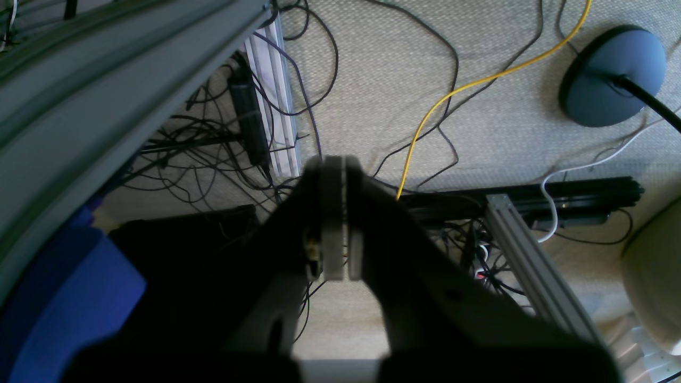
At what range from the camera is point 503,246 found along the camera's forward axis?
0.72m

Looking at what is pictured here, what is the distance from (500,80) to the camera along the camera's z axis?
2.000 feet

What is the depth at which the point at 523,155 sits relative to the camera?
74.1cm

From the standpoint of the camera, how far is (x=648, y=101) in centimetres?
56.2

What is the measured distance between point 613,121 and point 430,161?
1.322 ft

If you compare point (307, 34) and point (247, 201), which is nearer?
point (307, 34)

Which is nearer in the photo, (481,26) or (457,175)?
(481,26)

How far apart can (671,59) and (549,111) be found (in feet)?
0.79

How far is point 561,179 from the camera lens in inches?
31.29

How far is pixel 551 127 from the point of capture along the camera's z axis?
2.257 feet

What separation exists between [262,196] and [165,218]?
0.30m

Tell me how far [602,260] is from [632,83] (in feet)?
2.41

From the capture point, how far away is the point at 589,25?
1.782 feet

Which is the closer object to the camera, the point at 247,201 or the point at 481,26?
the point at 481,26

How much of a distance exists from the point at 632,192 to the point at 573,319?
1.613 ft

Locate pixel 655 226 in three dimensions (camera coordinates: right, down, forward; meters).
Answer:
(0.975, 0.108, 0.892)

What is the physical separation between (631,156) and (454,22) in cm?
63.5

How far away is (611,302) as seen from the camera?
3.975ft

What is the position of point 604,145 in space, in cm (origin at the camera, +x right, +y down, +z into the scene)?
(66.3, -11.8, 72.9)

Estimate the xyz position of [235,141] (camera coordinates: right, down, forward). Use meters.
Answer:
(-0.243, -0.114, 0.663)

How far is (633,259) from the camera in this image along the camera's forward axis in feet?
3.06
